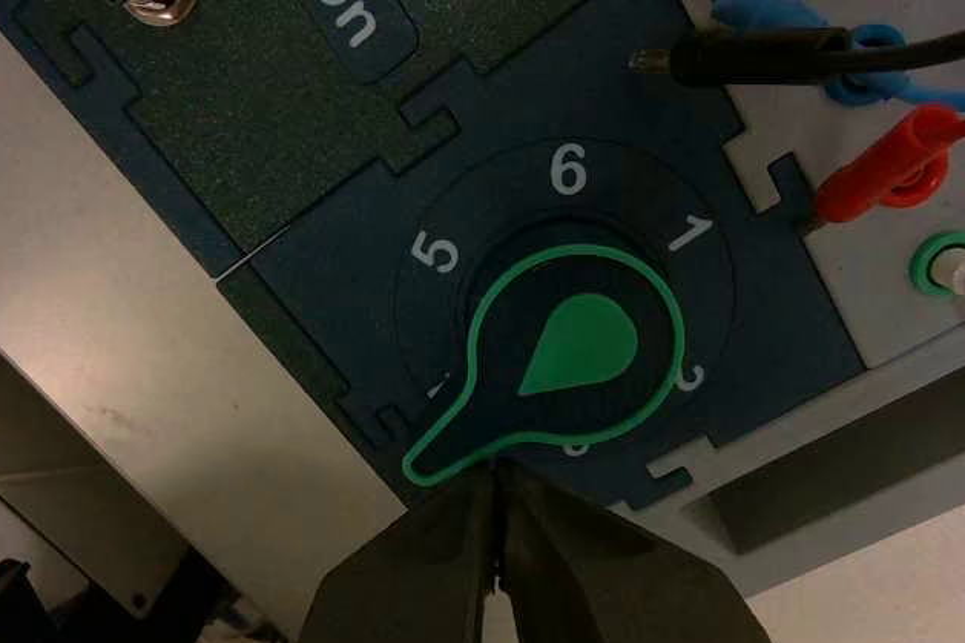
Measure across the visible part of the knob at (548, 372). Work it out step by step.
Real size ~ 3.9 cm
Edge pixels: (466, 338), (649, 414)
Size in the image = sqrt((649 - 466)**2 + (414 - 338)**2) = 198 px
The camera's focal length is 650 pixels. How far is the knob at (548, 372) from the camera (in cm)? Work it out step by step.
Distance from the camera = focal length * real size / size in the image = 650 * 3.9 / 198 = 12.8 cm
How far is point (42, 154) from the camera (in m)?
0.222
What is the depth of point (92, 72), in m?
0.129
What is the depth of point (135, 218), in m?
0.229
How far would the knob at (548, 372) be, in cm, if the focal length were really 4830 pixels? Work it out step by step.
Distance from the camera = focal length * real size / size in the image = 4830 * 3.9 / 198 = 95.1 cm
